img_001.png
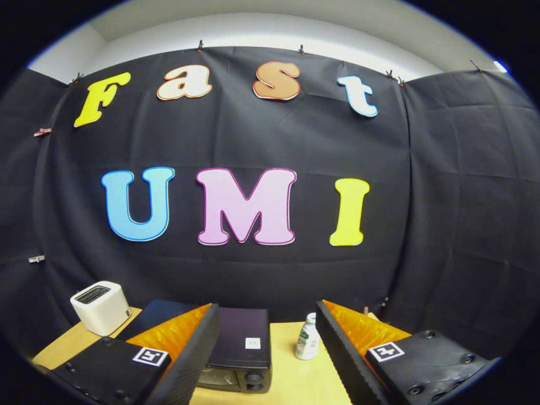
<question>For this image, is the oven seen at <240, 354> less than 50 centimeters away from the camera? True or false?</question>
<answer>True.</answer>
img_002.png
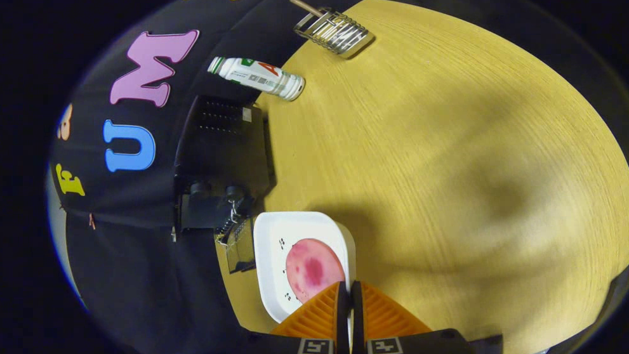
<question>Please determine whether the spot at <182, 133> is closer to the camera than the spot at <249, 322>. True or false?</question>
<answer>True.</answer>
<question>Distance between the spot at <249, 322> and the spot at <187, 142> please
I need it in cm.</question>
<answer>Around 67.2 centimeters.</answer>
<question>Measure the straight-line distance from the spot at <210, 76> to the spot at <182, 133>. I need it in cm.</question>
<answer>Around 42.2 centimeters.</answer>
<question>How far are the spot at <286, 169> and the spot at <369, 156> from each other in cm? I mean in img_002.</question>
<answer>Around 18.5 centimeters.</answer>
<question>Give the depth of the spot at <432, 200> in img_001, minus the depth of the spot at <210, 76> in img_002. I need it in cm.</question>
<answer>17.3 centimeters.</answer>
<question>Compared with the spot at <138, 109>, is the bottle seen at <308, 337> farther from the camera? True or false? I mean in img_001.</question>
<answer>False.</answer>
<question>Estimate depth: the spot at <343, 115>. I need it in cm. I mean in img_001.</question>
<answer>Around 80.0 centimeters.</answer>
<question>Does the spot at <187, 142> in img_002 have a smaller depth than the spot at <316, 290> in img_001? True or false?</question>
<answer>True.</answer>
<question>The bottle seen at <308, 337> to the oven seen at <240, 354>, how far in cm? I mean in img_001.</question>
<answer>Around 21.4 centimeters.</answer>
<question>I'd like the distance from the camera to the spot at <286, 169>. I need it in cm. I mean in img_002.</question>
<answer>Around 38.2 centimeters.</answer>
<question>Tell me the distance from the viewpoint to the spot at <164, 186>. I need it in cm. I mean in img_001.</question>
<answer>Around 69.9 centimeters.</answer>
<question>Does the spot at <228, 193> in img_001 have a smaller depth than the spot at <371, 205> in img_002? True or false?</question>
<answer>False.</answer>
